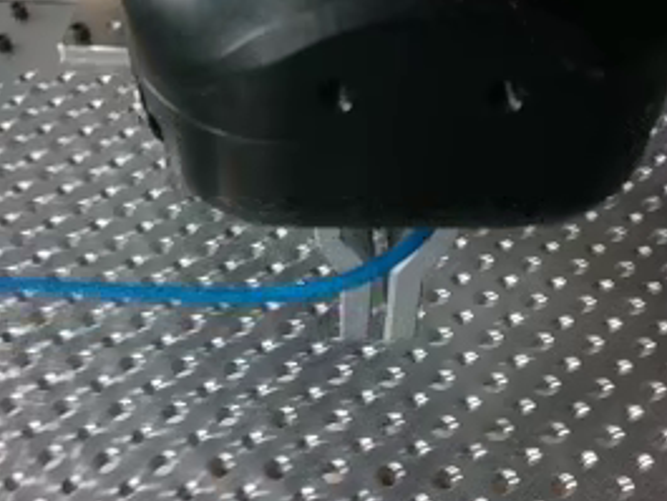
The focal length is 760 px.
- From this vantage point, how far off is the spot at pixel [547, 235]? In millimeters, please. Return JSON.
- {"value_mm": 344}
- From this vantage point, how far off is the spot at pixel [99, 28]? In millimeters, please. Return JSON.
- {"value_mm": 423}
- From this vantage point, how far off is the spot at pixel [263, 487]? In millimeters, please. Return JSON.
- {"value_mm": 263}
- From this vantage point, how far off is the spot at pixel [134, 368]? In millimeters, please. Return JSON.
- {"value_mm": 295}
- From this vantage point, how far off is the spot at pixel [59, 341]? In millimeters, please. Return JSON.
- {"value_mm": 301}
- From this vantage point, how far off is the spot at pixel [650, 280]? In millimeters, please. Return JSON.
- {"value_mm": 329}
